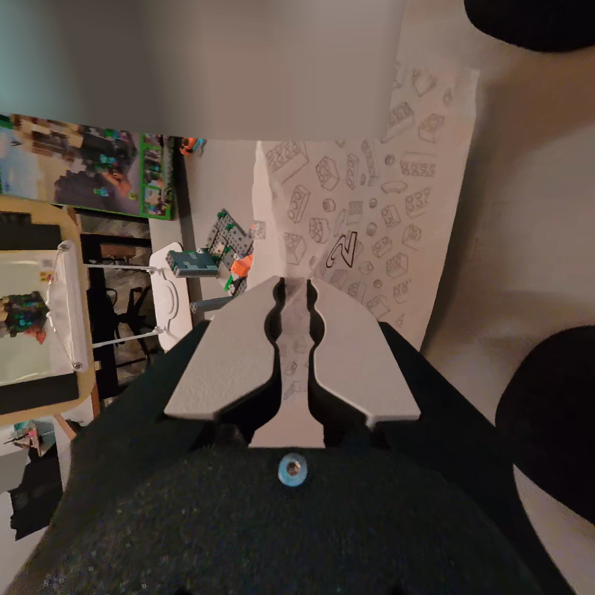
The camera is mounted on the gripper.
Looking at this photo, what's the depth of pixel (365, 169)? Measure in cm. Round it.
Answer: About 17 cm
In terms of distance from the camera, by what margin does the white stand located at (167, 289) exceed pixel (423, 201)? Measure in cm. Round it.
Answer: About 35 cm
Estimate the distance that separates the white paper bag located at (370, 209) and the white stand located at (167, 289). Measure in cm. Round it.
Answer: About 49 cm
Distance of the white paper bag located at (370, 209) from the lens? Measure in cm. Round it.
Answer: About 18 cm
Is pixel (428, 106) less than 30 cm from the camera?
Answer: Yes
